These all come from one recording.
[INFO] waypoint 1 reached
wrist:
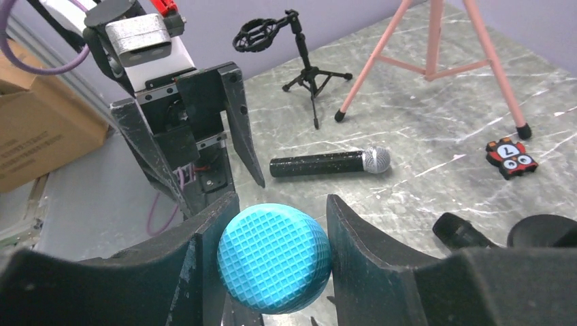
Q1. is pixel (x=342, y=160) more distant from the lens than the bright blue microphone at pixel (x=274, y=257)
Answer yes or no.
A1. yes

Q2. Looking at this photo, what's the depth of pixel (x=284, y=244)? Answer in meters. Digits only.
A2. 0.102

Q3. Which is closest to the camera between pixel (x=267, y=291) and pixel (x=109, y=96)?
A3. pixel (x=267, y=291)

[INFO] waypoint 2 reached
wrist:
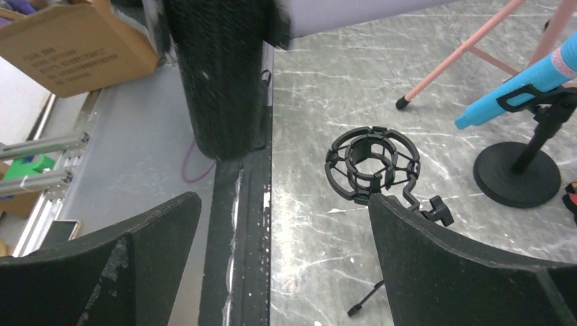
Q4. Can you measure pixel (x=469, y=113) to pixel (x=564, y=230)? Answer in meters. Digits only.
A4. 0.216

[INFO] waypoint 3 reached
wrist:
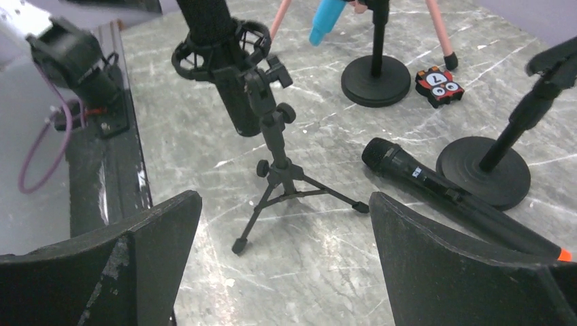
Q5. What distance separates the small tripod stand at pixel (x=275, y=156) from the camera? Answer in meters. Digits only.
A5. 0.313

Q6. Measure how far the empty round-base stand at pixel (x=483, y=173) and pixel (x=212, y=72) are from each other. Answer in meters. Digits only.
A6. 0.347

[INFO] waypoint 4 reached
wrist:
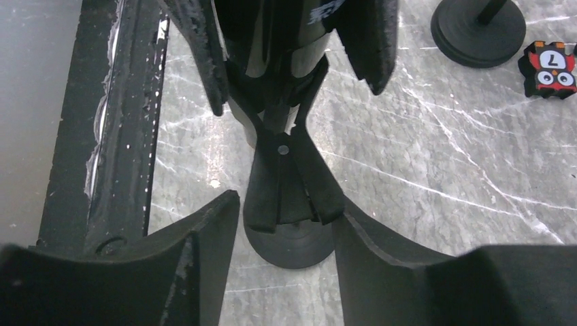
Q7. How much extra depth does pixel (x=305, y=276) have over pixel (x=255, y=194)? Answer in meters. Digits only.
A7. 0.187

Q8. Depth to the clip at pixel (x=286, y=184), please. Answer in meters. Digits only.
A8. 0.125

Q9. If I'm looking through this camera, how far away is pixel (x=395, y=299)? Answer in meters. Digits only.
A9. 0.055

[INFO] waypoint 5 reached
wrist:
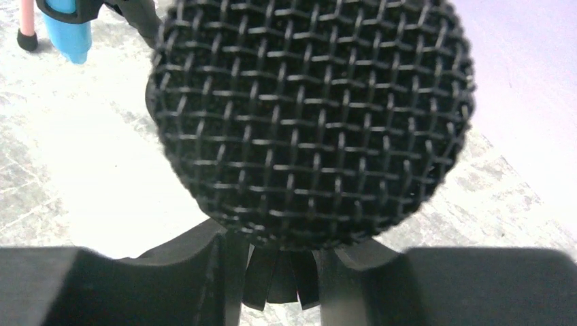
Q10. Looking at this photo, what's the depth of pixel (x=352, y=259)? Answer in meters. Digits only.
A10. 0.066

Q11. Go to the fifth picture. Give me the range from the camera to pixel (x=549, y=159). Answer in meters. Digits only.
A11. 0.349

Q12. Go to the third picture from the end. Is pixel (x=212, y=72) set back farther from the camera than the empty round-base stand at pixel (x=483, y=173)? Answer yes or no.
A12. no

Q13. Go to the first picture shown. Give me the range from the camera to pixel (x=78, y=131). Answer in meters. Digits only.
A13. 0.793

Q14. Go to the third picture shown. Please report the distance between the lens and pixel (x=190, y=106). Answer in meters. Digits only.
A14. 0.539

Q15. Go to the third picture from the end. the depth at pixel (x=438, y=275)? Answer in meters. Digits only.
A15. 0.078

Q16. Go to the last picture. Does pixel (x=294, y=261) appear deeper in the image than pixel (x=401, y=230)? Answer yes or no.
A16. no

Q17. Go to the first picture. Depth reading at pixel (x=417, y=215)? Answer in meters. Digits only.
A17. 0.490

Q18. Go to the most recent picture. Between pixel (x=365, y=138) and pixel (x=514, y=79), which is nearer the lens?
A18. pixel (x=365, y=138)

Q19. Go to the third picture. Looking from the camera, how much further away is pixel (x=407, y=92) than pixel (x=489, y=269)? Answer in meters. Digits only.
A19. 0.430

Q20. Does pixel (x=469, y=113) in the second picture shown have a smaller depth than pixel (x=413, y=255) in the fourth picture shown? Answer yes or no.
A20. no

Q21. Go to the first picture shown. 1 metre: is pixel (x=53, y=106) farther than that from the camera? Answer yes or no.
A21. no

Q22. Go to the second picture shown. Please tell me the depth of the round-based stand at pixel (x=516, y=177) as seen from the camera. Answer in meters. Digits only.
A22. 0.451

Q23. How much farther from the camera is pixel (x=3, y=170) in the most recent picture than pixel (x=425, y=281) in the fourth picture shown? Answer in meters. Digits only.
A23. 0.301

